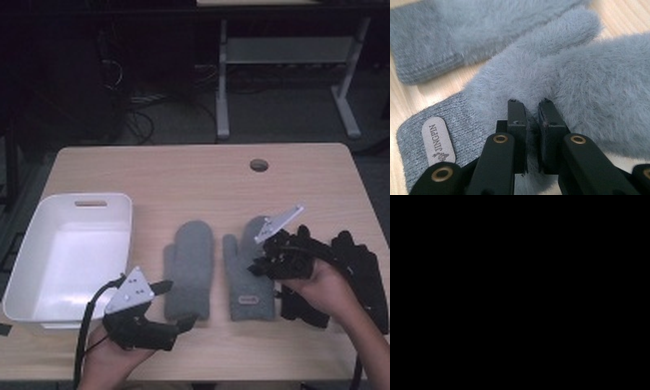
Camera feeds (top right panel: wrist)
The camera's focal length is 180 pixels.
### 0.1 metres — is the surface at (566, 137) closer than that to the camera? Reply YES or NO.
YES

### If I drew a straight line from the surface at (600, 108) to the fluffy grey mitten seen at (599, 81), how long would it be, in m?
0.013 metres

### The fluffy grey mitten seen at (599, 81) — depth, in m?
0.085 metres

### Answer this for the image: the surface at (578, 19) closer to the camera than the surface at (598, 43)? Reply YES or NO.
NO

